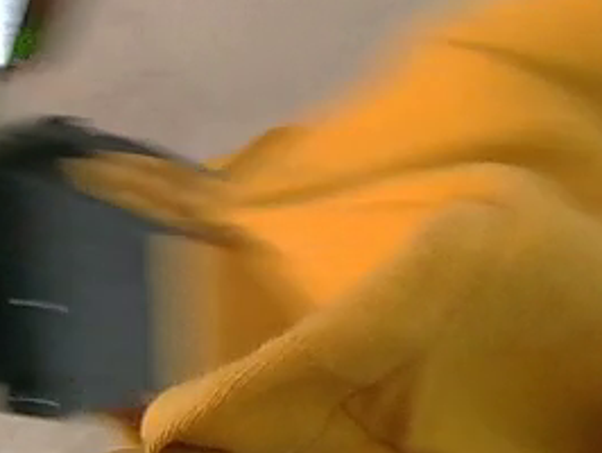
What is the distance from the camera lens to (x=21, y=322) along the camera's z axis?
204 millimetres

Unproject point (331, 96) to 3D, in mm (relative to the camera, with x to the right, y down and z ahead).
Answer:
(16, -71, 492)

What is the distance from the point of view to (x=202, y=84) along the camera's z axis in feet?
1.892

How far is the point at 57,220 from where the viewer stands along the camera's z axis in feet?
0.637

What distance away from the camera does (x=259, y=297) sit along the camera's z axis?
0.630ft

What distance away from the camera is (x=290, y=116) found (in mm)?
508

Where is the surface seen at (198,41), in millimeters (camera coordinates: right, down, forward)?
(-70, -126, 598)

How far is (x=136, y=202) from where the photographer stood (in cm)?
19.6

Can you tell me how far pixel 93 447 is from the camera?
507mm

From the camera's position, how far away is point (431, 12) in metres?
0.468

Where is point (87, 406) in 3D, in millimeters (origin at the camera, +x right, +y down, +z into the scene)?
(-49, 41, 202)

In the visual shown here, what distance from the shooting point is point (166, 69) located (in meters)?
0.611
